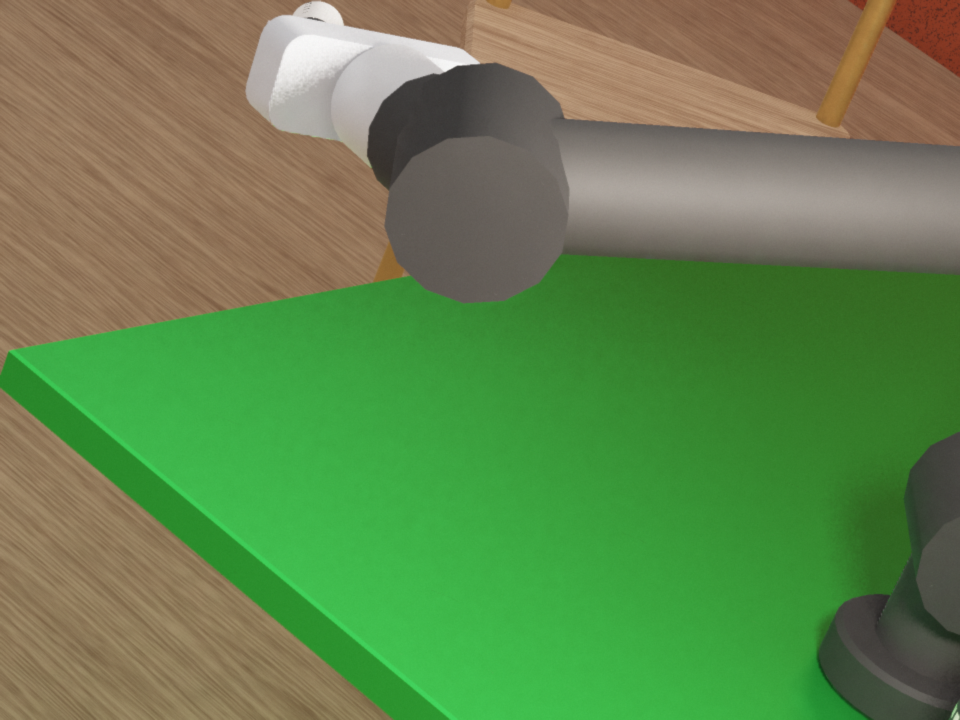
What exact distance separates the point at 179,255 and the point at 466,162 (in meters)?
2.119

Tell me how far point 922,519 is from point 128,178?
2007mm

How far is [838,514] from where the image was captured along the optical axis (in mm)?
2384

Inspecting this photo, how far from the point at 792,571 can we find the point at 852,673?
0.498 feet

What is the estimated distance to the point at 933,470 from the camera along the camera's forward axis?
7.036 ft

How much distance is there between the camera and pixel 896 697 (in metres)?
2.128

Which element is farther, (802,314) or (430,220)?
(802,314)

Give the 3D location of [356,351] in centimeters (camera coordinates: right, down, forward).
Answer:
(-8.6, -0.6, 233.4)

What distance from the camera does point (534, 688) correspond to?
203.1cm

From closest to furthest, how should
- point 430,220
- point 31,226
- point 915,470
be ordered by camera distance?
point 430,220 < point 915,470 < point 31,226

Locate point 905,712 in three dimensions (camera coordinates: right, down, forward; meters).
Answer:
(0.269, 0.223, 2.130)

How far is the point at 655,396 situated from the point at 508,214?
69.5cm

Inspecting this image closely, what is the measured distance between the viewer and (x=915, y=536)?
6.964ft

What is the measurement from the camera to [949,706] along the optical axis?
6.981 feet

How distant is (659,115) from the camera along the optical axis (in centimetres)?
345.5

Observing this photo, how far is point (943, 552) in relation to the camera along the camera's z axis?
6.851 ft

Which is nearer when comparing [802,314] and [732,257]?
[732,257]

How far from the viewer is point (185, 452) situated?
6.976 feet

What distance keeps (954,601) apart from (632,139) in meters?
0.446

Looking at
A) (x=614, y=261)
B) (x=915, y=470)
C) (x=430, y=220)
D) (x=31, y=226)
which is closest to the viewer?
(x=430, y=220)

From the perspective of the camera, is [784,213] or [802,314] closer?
[784,213]

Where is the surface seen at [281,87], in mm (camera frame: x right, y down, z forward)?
(-112, -153, 1893)

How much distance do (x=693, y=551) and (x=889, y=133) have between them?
9.434ft
